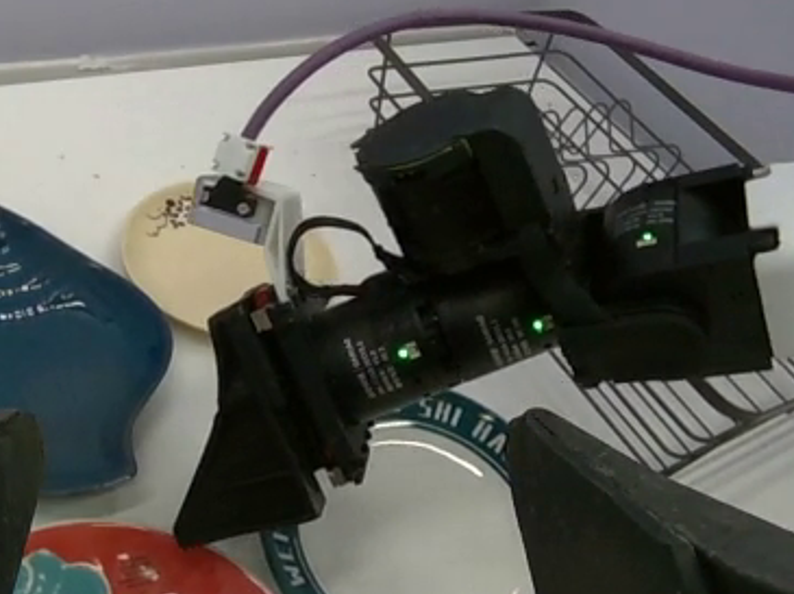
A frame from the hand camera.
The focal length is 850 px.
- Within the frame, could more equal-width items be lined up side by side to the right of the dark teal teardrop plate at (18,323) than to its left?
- Yes
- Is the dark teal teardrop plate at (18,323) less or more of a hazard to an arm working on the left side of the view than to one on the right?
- More
